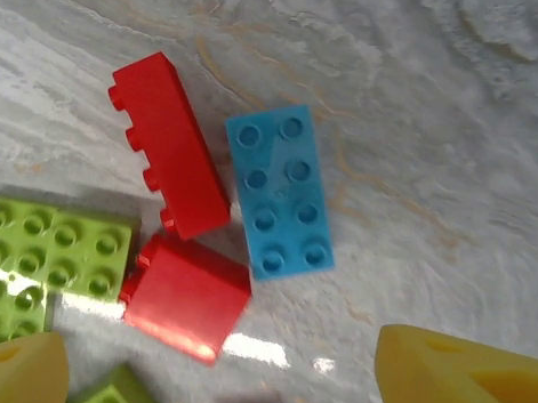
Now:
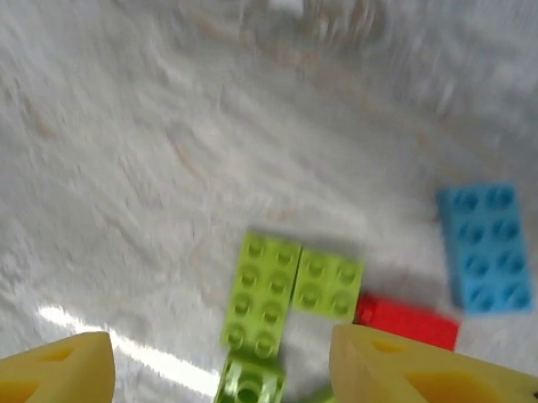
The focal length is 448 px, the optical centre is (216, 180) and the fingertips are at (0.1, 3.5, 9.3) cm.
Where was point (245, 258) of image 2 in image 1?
out of view
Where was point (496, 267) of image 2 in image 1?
[286, 218]
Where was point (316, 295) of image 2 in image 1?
[71, 271]
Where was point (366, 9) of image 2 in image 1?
out of view
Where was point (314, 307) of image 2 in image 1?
[68, 287]
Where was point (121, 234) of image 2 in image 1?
out of view
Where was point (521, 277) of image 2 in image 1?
[316, 228]
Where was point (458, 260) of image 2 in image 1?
[243, 212]
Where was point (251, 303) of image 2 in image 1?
out of view
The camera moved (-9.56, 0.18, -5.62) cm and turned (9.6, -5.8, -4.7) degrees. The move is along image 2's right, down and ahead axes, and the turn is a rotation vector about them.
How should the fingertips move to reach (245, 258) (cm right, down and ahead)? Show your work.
In image 1: out of view, so can't triangulate
Estimated depth ≈ 24.4 cm
Right of the camera = (x - centre x) * depth / focal length = (245 - 216) * 24.4 / 448 = 1.6 cm
Down from the camera = (y - centre y) * depth / focal length = (258 - 180) * 24.4 / 448 = 4.2 cm
Offset = (right, down, depth) - fingertips = (1.6, 4.2, 24.4) - (0.1, 3.5, 9.3) = (1.5, 0.7, 15.1) cm
Between the fingers? no
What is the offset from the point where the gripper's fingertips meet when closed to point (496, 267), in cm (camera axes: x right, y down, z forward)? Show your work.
In image 1: (286, 218)
Lens distortion: small
Without the rotation = (286, 218) rotated by (-9.6, 5.8, 4.7) degrees = (330, 305)
Disparity in x = 330 - 496 = -166 px
Pixels from centre = 330 - 216 = 114 px
Depth = (focal length * move right - pixels from centre * move ahead) / disparity = (448 * (-9.56) - 114 * (-5.62)) / (-166) = (-4282.88 - (-640.68)) / (-166) = -3642.2 / (-166) = 21.9 cm
Right of the camera ≈ 13.9 cm
Down from the camera ≈ 4.3 cm
Offset = (right, down, depth) - fingertips = (13.9, 4.3, 21.9) - (0.1, 3.5, 9.3) = (13.8, 0.8, 12.6) cm
Between the fingers? no
